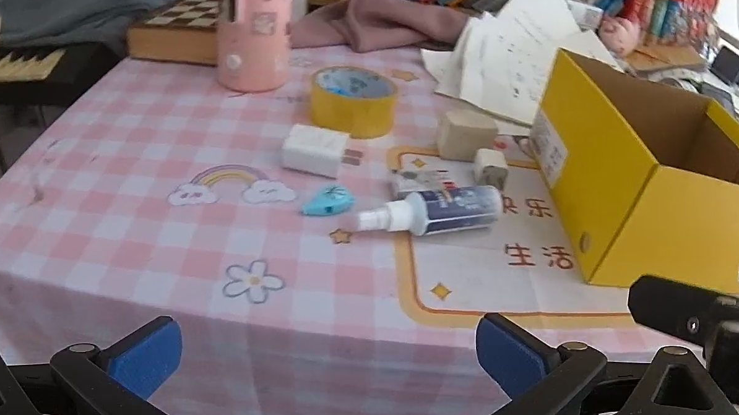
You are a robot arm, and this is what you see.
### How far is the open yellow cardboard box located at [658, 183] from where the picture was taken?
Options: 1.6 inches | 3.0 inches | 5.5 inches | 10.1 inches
10.1 inches

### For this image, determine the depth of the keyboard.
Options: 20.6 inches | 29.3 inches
20.6 inches

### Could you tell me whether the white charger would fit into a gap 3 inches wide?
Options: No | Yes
Yes

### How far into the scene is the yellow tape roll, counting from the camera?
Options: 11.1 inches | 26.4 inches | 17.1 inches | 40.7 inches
17.1 inches

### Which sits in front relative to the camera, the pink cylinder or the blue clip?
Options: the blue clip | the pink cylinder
the blue clip

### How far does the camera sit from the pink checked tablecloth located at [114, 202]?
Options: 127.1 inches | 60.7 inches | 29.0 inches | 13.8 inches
13.8 inches

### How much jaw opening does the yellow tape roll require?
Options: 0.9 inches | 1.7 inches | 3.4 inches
3.4 inches

